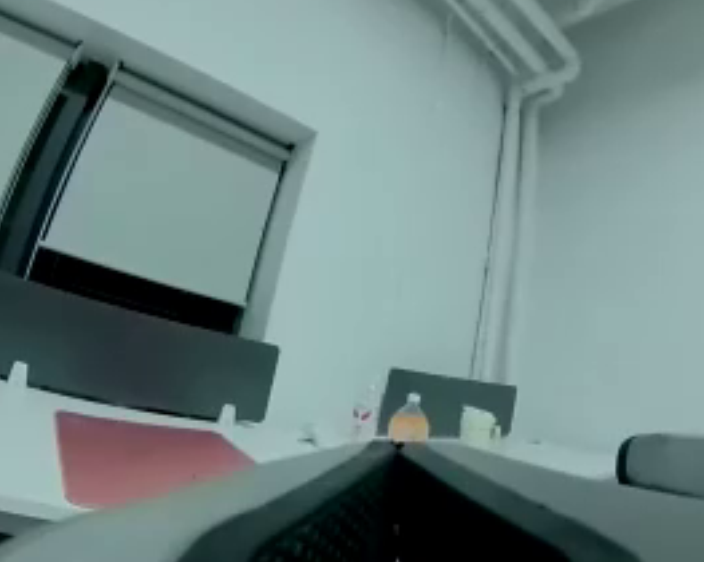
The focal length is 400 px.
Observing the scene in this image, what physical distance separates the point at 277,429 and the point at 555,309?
1446mm

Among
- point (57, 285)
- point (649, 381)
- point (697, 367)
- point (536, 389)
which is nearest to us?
point (57, 285)

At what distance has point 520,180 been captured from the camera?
2.066 meters

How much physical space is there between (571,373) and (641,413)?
1.206ft

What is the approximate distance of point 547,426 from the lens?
1.740 m

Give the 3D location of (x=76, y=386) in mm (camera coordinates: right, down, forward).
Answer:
(-681, 267, 897)

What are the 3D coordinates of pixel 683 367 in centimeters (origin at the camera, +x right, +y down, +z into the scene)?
(135.4, 38.4, 134.9)

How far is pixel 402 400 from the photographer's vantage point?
4.698ft

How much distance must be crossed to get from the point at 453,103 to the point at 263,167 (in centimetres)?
102.9

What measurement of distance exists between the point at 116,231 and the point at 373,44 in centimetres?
126.5

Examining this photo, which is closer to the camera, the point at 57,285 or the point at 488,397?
the point at 57,285

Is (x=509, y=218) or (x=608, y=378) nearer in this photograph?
(x=608, y=378)

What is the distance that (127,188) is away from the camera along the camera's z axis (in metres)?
1.197

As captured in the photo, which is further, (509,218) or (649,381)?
(509,218)

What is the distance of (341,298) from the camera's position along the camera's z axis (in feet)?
4.702

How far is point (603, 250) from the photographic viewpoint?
1.747 metres

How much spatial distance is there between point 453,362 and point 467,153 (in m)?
1.024

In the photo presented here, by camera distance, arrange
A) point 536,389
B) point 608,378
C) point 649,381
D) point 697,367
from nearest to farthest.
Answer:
point 697,367 → point 649,381 → point 608,378 → point 536,389

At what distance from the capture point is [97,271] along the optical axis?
116.4 cm

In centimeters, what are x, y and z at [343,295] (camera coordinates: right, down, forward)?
(-3.0, 5.3, 144.2)

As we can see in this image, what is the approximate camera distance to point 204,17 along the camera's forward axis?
1149 millimetres

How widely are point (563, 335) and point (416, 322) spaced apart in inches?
30.63

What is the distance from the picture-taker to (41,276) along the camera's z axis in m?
1.062
